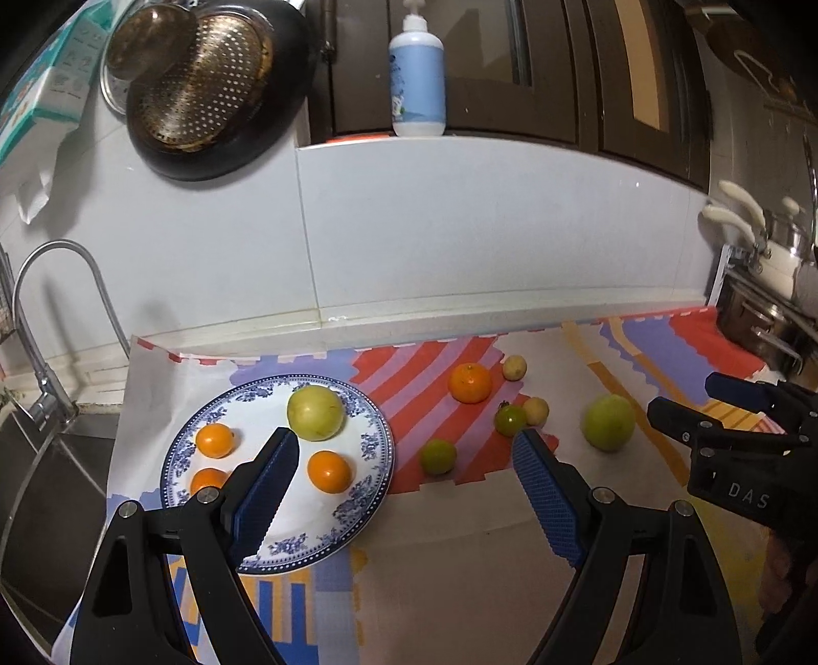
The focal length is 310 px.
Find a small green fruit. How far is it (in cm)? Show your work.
Pixel: (438, 456)
Edges: (419, 457), (456, 457)
Size in the image = 456 - 419 = 37 px
Actual size ≈ 2.8 cm
Distance from the camera = focal length * actual size / size in the image = 310 * 2.8 / 37 = 23.5 cm
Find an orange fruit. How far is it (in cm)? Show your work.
Pixel: (470, 379)
Edges: (448, 383), (491, 383)
Size in the image = 491 - 448 = 43 px
Actual size ≈ 4.2 cm
Distance from the camera = focal length * actual size / size in the image = 310 * 4.2 / 43 = 30.3 cm
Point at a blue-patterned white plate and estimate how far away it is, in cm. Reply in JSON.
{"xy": [313, 523], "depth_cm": 19.3}
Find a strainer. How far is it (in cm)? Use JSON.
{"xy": [203, 114], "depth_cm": 18.6}
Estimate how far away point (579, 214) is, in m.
0.329
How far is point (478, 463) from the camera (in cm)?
24.2
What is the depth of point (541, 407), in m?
0.263
